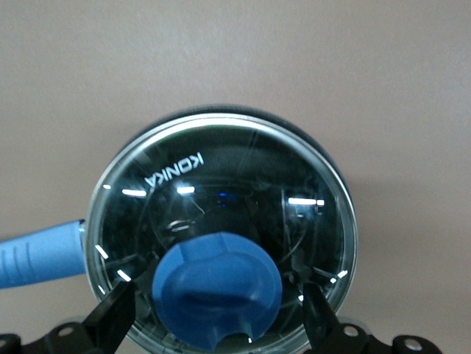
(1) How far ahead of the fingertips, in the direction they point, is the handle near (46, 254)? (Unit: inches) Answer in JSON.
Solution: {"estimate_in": 1.0}
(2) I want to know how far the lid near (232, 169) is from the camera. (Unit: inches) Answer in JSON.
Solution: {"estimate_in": 6.1}
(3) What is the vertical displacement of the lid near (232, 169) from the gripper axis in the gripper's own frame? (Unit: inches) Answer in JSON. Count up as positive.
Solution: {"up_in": 2.7}
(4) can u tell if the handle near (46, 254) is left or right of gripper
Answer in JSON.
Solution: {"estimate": "left"}
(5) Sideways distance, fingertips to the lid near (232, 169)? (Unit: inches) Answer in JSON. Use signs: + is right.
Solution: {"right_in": 0.3}
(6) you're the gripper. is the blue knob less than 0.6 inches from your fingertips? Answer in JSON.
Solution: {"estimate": false}
